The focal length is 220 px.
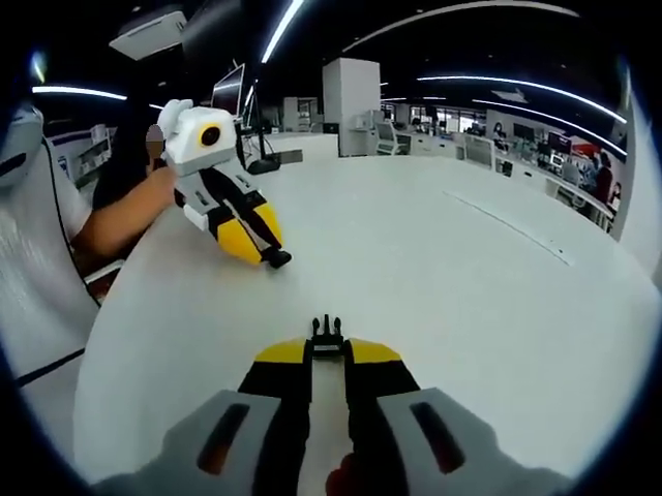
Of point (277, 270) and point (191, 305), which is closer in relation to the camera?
point (191, 305)

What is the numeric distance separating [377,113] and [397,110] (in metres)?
1.982

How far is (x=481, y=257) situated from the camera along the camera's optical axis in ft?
0.710

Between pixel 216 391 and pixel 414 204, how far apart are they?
1.235ft

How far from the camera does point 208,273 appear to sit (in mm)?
194

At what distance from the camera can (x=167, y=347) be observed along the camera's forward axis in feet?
0.383

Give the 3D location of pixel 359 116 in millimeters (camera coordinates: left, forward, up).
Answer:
(-632, 4052, 2883)

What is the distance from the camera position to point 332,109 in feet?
13.745

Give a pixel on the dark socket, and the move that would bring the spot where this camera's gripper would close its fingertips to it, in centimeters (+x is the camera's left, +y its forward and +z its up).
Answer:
[277, 258], offset (5.7, 6.2, 4.8)

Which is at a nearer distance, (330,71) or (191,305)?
(191,305)

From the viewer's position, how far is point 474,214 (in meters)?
0.335

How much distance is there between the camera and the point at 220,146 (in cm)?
19.0

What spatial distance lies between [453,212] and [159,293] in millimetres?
431

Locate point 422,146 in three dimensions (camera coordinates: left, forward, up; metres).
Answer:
(-1.282, 2.609, 1.449)

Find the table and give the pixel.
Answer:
[465, 311]

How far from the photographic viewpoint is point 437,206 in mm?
356

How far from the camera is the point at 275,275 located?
0.194 meters

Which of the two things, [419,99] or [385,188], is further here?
[419,99]

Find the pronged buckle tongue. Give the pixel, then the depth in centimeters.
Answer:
(327, 333), 13.8 centimeters

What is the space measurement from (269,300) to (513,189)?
766 millimetres
